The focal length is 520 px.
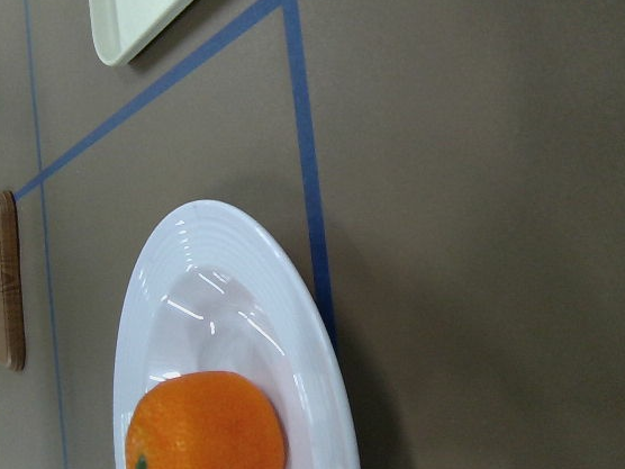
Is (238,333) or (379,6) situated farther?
(238,333)

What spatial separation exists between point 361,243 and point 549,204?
0.07 m

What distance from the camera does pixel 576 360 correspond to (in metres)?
0.15

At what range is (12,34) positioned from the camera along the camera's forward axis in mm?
577

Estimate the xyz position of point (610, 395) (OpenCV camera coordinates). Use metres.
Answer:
(0.081, 0.044, 0.140)

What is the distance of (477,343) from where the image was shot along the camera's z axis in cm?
17.0

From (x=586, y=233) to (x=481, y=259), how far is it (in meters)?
0.03

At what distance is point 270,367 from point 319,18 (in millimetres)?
148

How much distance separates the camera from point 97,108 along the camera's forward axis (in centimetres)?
40.3

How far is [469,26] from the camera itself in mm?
166

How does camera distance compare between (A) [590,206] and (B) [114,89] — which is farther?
(B) [114,89]

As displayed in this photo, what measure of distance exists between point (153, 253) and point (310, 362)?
0.12 metres

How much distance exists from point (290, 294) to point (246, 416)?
0.191 feet

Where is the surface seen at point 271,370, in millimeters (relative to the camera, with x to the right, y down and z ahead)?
(-17, 58, 220)

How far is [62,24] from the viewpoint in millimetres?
455

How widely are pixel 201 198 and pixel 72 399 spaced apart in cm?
31.0

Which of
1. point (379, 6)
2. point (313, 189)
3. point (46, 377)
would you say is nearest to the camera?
point (379, 6)

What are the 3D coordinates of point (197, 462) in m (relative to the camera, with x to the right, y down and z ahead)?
(-0.041, 0.082, 0.186)

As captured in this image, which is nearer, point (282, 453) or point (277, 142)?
point (282, 453)

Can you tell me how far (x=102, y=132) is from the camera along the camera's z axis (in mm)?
399

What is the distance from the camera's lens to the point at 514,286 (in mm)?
160

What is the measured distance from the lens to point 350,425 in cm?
16.0

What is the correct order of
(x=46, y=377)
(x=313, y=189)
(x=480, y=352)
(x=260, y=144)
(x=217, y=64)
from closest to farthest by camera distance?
(x=480, y=352) → (x=313, y=189) → (x=260, y=144) → (x=217, y=64) → (x=46, y=377)
